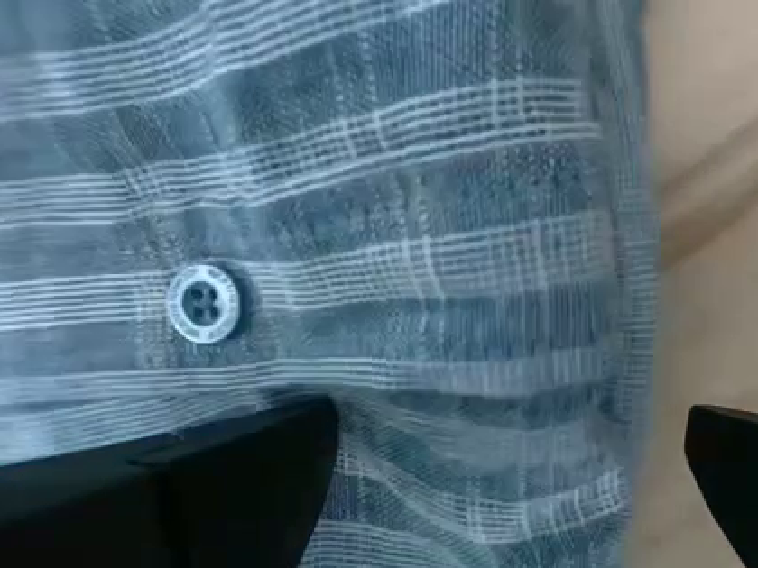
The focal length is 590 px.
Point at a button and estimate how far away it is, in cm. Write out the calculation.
Position in the image: (203, 300)
Endpoints: (203, 264), (203, 343)
Size in pixels = 343 - 264 = 79 px
Physical size ≈ 1.4 cm
Depth = focal length × physical size / size in pixels = 590 × 1.4 / 79 = 10.5 cm
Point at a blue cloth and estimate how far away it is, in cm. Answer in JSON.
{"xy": [376, 152], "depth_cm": 8.3}
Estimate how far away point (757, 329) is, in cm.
10.9
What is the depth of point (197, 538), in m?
0.069
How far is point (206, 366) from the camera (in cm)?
10.5
